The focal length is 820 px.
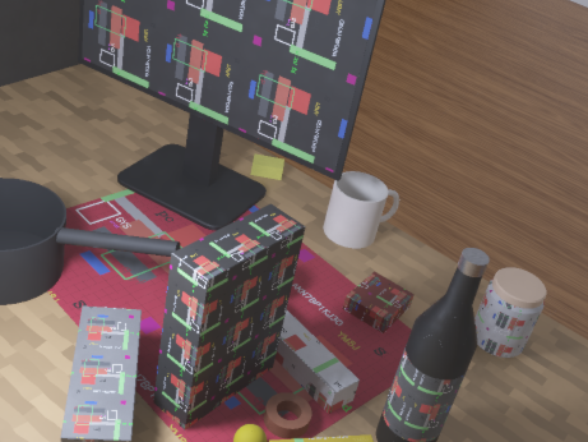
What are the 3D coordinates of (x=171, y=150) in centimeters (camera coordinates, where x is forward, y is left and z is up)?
(148.8, 22.3, 12.9)

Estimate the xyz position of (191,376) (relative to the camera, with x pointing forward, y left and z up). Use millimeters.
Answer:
(945, 117, -178)

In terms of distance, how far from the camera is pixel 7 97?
155.2 cm

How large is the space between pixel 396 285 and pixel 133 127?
2.007ft

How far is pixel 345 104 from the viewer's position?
1192 mm

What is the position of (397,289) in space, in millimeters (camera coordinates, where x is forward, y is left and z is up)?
(1249, -158, -104)

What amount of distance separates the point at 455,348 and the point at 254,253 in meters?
0.248

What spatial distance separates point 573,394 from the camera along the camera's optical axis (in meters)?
1.173

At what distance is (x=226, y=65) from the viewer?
1.267 meters

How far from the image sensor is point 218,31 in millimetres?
1245

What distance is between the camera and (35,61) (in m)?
1.617

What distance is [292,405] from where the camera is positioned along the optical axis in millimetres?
1045

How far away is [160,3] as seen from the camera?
1276 mm

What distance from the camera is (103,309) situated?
1.039 meters
